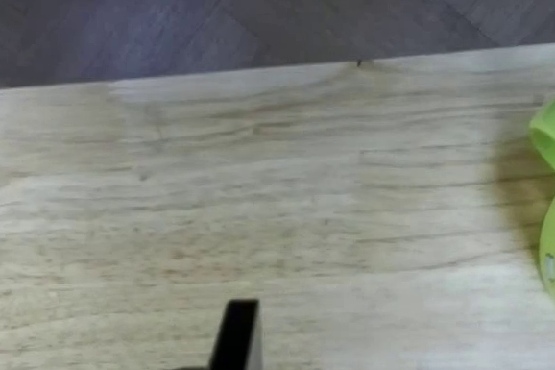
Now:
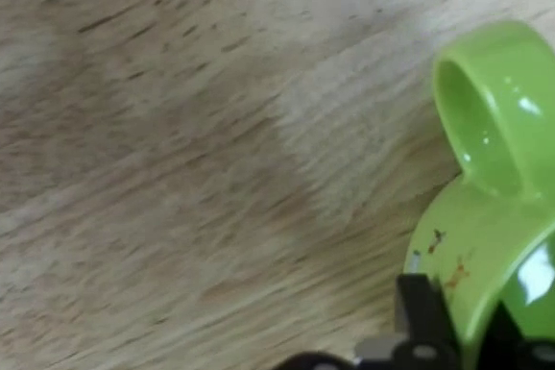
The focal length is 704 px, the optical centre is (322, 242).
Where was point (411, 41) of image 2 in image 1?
out of view
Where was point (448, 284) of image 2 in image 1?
on the gripper
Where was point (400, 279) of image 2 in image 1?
on the gripper
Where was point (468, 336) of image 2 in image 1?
on the gripper
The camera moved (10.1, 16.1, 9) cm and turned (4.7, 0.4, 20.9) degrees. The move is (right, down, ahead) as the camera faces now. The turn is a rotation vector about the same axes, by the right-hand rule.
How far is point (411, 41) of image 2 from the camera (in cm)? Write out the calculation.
Match in image 1: out of view, so can't triangulate
Depth by eye ≈ 21.6 cm
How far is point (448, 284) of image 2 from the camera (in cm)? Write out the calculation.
Match in image 1: it moves with the camera, so can't triangulate
Depth by eye ≈ 15.5 cm
